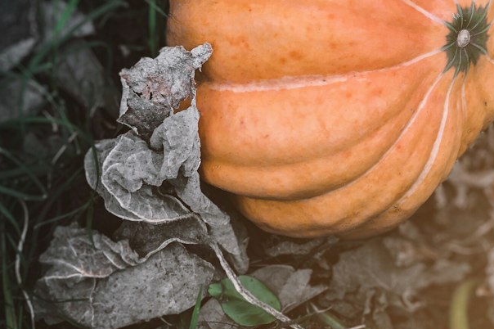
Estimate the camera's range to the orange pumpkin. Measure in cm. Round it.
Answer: 50
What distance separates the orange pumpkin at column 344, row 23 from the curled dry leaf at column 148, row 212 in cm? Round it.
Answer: 12
